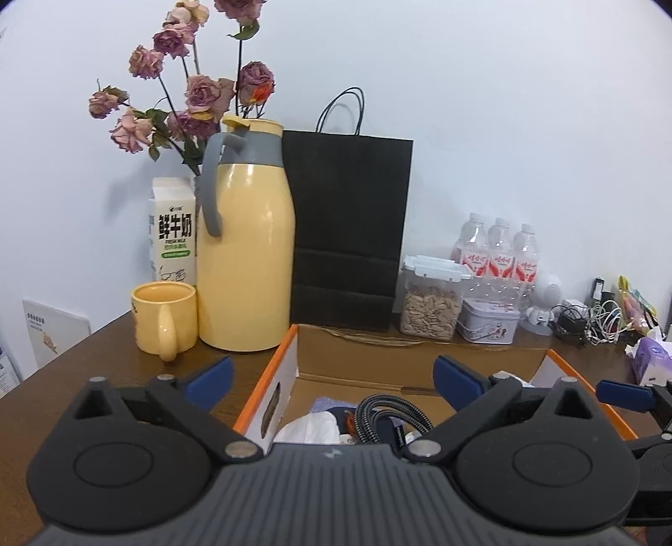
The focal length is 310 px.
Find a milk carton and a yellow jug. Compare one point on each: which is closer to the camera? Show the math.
Milk carton: pixel (173, 201), depth ≈ 44.5 cm
Yellow jug: pixel (246, 219), depth ≈ 36.7 cm
Compare the depths: 36.7 < 44.5
Closer to the camera: yellow jug
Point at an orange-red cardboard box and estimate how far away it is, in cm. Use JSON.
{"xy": [316, 360], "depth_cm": 35.5}
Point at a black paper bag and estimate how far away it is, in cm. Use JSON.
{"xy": [348, 182], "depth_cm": 48.8}
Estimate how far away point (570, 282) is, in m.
0.608
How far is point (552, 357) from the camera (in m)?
0.311
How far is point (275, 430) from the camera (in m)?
0.260
